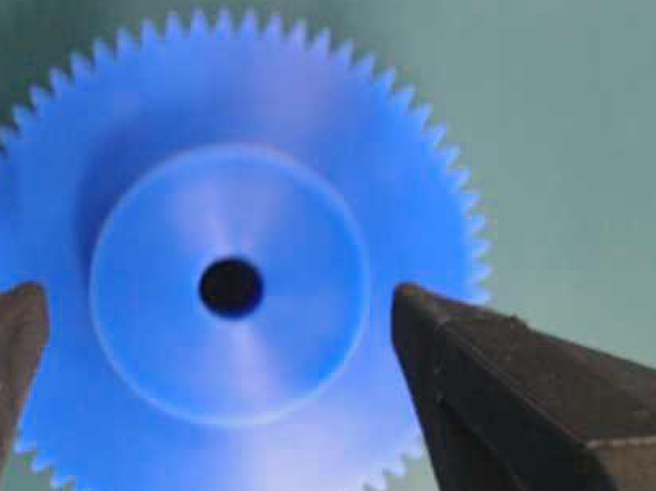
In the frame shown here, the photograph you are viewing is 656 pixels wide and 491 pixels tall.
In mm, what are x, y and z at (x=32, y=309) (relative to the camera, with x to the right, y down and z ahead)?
(-46, 10, 155)

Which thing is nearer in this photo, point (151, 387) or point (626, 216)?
point (151, 387)

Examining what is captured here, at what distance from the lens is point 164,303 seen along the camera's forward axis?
0.155 meters

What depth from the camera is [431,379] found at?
0.145m

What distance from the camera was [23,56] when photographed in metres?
0.188

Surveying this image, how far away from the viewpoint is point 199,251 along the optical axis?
15.6 centimetres

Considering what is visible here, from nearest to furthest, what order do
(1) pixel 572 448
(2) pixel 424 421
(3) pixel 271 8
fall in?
1. (1) pixel 572 448
2. (2) pixel 424 421
3. (3) pixel 271 8

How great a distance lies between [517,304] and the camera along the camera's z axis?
199 millimetres

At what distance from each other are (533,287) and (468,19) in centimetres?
5.4

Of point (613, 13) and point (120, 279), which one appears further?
point (613, 13)

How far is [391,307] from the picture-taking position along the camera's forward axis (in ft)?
0.534

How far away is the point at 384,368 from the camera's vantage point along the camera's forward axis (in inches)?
6.61

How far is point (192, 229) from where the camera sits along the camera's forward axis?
0.156 m

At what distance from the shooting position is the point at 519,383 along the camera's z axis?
0.116 metres

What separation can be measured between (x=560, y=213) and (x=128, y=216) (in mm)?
89

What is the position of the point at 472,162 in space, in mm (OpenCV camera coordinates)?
(28, -16, 200)

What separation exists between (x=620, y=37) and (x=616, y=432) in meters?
0.125

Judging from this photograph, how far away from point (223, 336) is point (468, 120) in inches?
2.87

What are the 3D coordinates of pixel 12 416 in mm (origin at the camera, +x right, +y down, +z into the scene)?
(-47, 26, 149)

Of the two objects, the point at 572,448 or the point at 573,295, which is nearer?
the point at 572,448

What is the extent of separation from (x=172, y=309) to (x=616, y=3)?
0.112 meters

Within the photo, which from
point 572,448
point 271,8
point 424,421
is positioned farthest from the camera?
point 271,8
